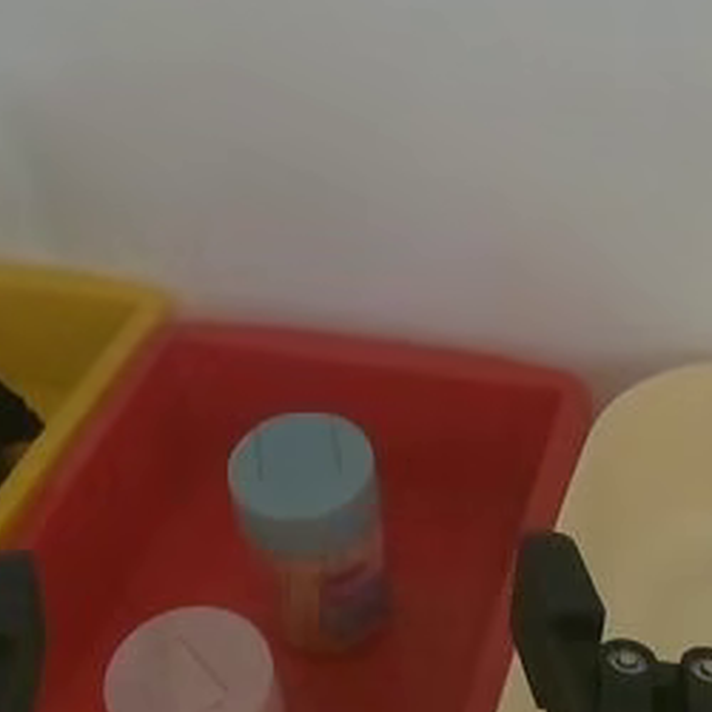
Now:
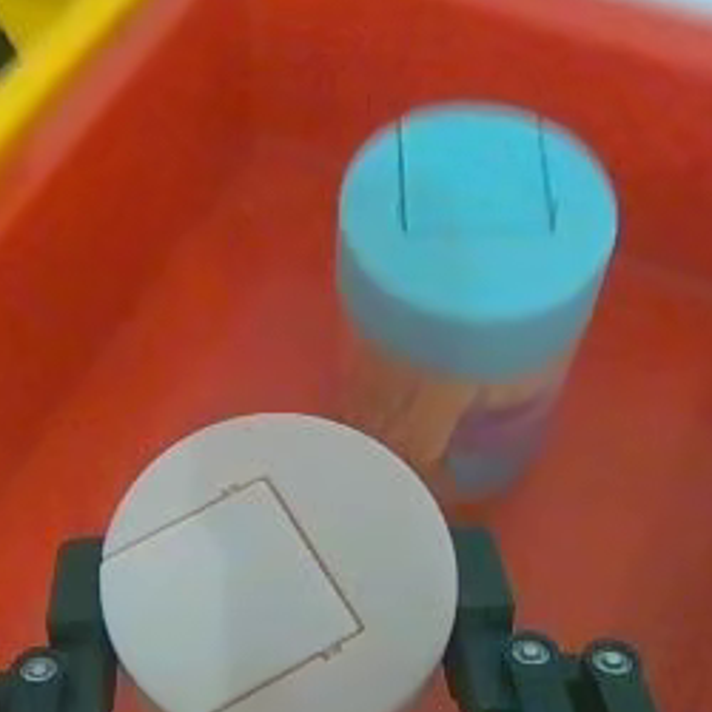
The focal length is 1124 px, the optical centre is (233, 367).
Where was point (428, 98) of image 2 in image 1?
[293, 414]
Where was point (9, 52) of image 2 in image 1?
[39, 426]
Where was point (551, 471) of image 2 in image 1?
[398, 626]
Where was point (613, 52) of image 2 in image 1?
[383, 372]
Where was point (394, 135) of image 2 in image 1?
[251, 434]
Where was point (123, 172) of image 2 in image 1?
[114, 482]
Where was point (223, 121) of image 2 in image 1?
[175, 447]
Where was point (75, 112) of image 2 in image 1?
[81, 450]
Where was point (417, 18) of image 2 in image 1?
[275, 369]
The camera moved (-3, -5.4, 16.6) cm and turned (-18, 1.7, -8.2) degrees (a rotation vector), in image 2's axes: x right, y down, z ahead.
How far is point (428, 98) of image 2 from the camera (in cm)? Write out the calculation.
In image 1: (293, 414)
Lens distortion: small
Corrected for the turn = (293, 414) rotated by (18, -1.7, 8.2) degrees = (279, 61)
Disparity in x = 279 - 428 = -149 px
Pixels from centre = 279 - 233 = 46 px
Depth = (focal length * move right - pixels from centre * move ahead) / disparity = (1124 * (-3) - 46 * 16.6) / (-149) = (-3372 - 763.6) / (-149) = -4135.6 / (-149) = 27.8 cm
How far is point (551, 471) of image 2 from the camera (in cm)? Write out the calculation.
In image 1: (398, 626)
Lens distortion: small
Corrected for the turn = (398, 626) rotated by (18, -1.7, 8.2) degrees = (348, 287)
Disparity in x = 348 - 551 = -203 px
Pixels from centre = 348 - 233 = 115 px
Depth = (focal length * move right - pixels from centre * move ahead) / disparity = (1124 * (-3) - 115 * 16.6) / (-203) = (-3372 - 1909) / (-203) = -5281 / (-203) = 26.0 cm
